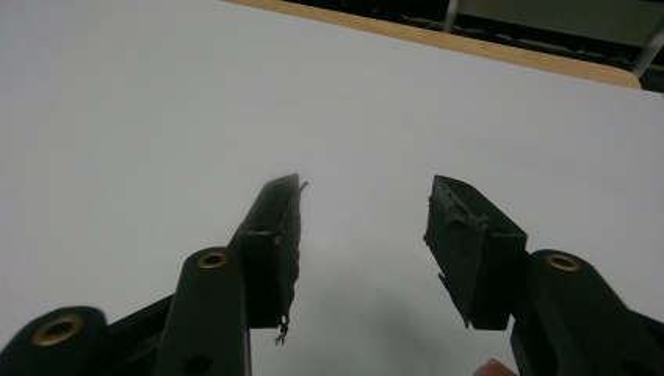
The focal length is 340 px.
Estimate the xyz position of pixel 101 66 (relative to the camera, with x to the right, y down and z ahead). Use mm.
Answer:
(-222, -117, 326)

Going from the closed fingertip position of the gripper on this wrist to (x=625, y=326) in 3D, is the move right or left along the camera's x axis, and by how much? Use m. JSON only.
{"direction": "right", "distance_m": 0.036}

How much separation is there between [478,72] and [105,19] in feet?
1.43

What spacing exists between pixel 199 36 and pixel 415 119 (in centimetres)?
26.6

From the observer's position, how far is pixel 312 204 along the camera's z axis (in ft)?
0.68

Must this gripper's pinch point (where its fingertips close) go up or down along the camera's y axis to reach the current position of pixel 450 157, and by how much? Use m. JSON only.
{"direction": "up", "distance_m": 0.028}

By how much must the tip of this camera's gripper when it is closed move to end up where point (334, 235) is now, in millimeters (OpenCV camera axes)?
(-7, 20, 78)

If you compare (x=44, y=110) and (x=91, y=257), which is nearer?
(x=91, y=257)

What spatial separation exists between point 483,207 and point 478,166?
0.547 ft

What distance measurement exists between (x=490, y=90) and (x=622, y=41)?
1341mm

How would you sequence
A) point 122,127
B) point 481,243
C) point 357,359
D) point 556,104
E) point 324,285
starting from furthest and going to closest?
point 556,104 → point 122,127 → point 324,285 → point 357,359 → point 481,243

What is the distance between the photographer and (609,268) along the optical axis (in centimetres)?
17.8

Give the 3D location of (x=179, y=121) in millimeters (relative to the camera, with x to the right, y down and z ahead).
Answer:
(-118, -51, 263)

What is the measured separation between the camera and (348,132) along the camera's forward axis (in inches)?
10.13

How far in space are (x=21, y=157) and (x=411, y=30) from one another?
42.6 centimetres

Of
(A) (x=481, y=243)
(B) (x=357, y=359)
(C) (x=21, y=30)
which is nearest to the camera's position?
(A) (x=481, y=243)

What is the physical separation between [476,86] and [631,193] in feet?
0.48

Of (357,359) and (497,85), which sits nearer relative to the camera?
(357,359)

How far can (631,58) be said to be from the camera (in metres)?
1.29

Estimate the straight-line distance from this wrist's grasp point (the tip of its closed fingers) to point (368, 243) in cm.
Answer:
7.9

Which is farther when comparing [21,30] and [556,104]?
[21,30]

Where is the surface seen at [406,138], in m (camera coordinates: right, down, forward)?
(0.056, -0.036, 0.253)

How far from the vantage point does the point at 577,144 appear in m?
0.25

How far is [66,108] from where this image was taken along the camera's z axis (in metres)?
0.27

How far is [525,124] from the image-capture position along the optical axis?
0.27 metres

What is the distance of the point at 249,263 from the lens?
73 millimetres

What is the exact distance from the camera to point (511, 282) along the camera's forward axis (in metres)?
0.07
